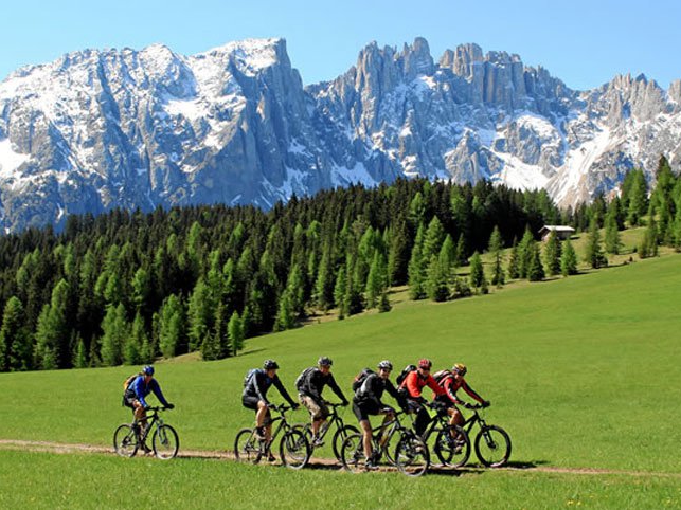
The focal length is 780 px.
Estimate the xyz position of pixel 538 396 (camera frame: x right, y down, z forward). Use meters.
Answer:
(11.21, 8.00, 44.01)

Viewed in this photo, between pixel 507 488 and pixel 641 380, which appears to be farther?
pixel 641 380

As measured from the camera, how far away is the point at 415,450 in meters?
21.9

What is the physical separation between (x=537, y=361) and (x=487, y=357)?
17.0ft

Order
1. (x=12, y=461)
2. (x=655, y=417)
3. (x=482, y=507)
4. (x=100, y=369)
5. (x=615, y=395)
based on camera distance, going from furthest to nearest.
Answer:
(x=100, y=369) > (x=615, y=395) > (x=655, y=417) > (x=12, y=461) > (x=482, y=507)

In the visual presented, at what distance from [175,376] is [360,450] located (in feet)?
153

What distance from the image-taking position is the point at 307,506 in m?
17.9

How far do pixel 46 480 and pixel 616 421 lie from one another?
24.2 m

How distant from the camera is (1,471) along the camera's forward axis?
24326mm

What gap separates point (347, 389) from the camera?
49294mm

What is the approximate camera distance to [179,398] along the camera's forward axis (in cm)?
5083

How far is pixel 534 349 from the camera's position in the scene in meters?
64.2

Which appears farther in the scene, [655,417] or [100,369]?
[100,369]

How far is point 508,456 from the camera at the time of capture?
23261 millimetres

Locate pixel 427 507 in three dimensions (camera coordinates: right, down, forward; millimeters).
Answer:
(1909, 5539, 17147)

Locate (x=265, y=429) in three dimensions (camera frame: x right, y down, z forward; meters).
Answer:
(-2.33, 5.43, 24.55)

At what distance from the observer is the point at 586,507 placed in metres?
16.3

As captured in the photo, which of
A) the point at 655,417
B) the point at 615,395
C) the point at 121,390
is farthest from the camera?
the point at 121,390

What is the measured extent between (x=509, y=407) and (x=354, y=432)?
19268mm

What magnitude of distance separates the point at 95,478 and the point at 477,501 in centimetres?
1106

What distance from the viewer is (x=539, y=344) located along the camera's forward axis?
2655 inches

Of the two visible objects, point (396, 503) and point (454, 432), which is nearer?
point (396, 503)

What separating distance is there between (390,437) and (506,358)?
39842 millimetres
